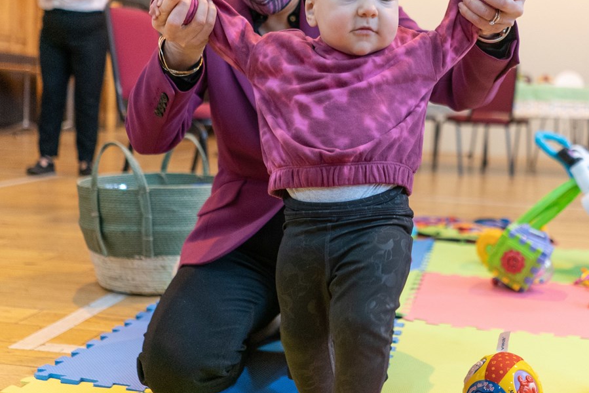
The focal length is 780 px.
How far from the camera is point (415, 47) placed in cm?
115

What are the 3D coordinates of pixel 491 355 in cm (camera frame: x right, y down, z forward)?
(36, 29, 144)

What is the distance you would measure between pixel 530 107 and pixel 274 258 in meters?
4.77

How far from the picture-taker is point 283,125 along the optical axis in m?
1.14

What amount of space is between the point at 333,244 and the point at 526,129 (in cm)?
740

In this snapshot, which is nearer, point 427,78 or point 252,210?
point 427,78

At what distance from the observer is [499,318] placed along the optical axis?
6.79 ft

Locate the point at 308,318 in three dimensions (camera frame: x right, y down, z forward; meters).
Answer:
(0.02, 0.17, 1.13)

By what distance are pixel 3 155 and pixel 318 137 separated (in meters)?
5.29

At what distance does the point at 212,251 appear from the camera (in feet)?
5.25

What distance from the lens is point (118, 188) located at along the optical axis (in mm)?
2140

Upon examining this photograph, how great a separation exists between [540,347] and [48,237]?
185 cm

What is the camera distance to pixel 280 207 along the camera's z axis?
1.59m

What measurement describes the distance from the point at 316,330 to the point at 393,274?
0.51ft

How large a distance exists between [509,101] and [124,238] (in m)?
4.36

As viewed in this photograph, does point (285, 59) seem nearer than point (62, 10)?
Yes

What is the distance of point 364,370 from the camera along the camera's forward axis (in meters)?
1.02

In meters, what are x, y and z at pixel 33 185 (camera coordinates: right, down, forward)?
(-1.36, -0.06, 4.20)

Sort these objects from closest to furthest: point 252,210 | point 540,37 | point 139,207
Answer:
1. point 252,210
2. point 139,207
3. point 540,37

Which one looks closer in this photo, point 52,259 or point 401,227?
point 401,227

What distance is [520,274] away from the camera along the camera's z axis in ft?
7.51

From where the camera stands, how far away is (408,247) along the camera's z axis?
3.64 feet

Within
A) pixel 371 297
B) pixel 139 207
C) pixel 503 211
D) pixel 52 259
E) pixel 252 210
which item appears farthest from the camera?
pixel 503 211
